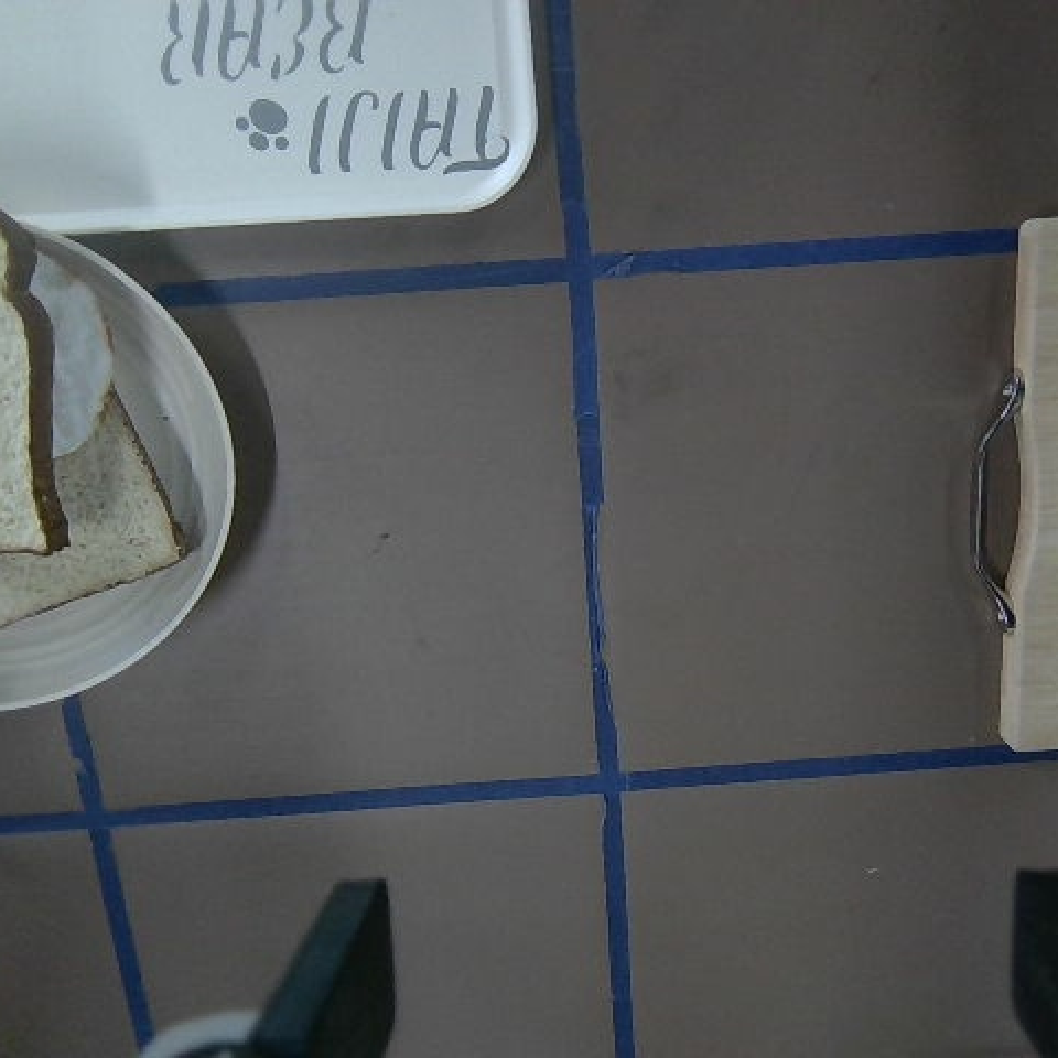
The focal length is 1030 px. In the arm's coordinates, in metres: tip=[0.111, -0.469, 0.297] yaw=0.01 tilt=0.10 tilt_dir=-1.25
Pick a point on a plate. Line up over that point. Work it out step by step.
Plate: at (69, 649)
Where the gripper would land: (626, 521)
Offset right in the image ≈ -0.243 m
Offset up in the image ≈ -0.046 m
Image right, in the arm's axes = (cos(yaw), sin(yaw)) = (cos(0.01), sin(0.01)) = (1.000, 0.010)
Image up, in the arm's axes = (-sin(yaw), cos(yaw)) = (-0.010, 1.000)
Move = offset right · image right + offset up · image up = -0.243 · (1.000, 0.010) + (-0.046) · (-0.010, 1.000) = (-0.243, -0.048) m
Target = tip + move = (0.111, -0.469) + (-0.243, -0.048) = (-0.132, -0.517) m
Length of the move = √((-0.243)² + (-0.048)²) = 0.248 m
Already lined up (within 0.02 m)? 0.248 ≥ 0.02, so no
